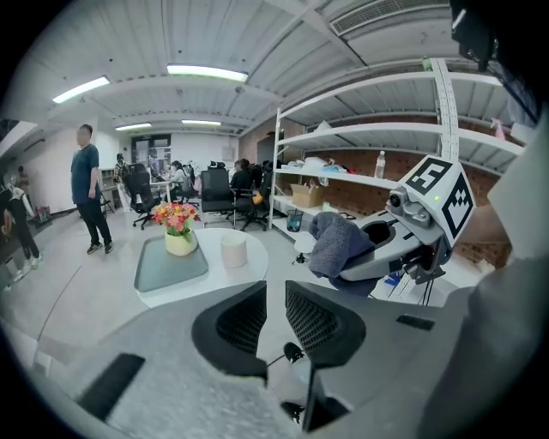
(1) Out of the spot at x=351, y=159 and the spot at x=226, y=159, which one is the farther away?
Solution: the spot at x=226, y=159
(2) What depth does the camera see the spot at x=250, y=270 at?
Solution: ~0.39 meters
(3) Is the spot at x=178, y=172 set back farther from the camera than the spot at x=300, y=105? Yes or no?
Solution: yes
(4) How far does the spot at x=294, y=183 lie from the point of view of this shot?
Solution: ~2.34 meters
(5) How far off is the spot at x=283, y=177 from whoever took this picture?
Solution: ~2.51 meters
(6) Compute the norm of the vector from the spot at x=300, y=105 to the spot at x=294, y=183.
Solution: ~1.31 meters
